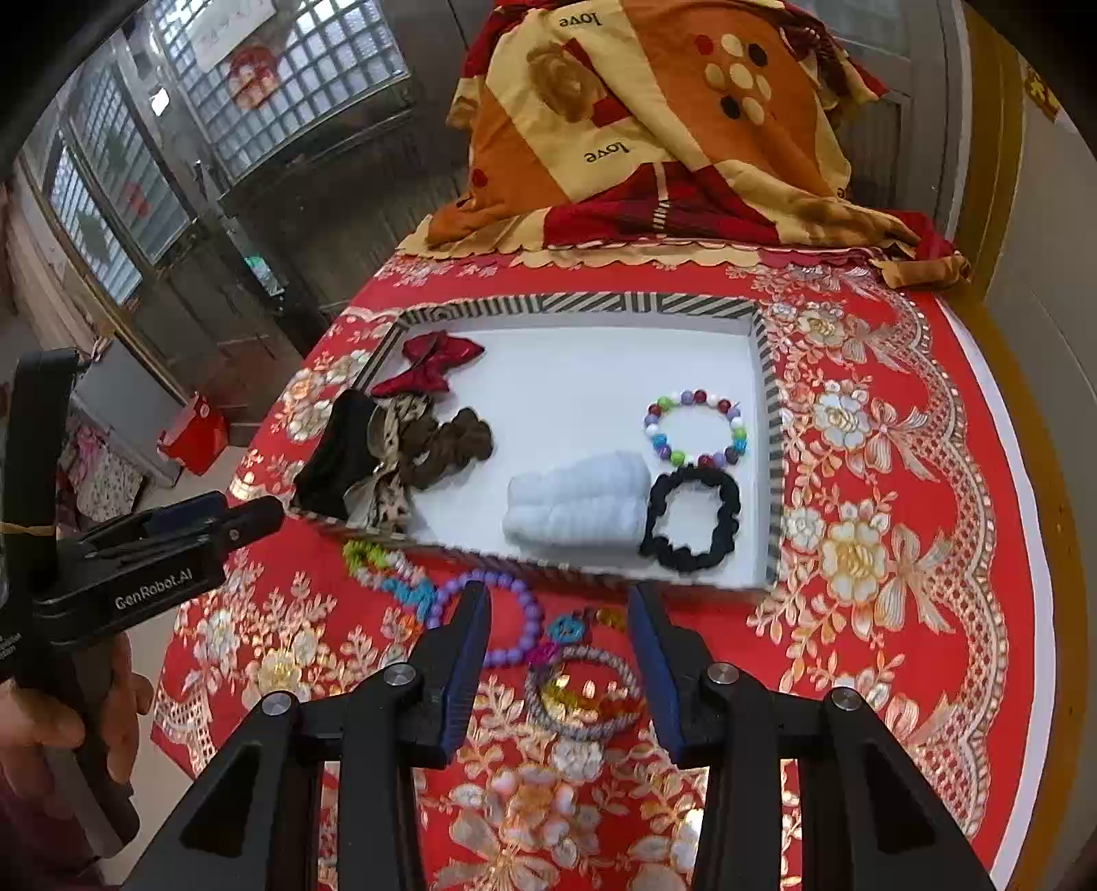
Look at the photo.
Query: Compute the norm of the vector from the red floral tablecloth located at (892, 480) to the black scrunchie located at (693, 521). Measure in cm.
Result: about 15.1cm
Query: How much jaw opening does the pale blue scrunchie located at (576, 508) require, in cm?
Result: about 4.9cm
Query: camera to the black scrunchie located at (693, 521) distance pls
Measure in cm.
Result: about 24.1cm
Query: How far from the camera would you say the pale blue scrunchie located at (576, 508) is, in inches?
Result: about 8.8in
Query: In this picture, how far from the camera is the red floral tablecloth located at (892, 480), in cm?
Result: about 22.0cm
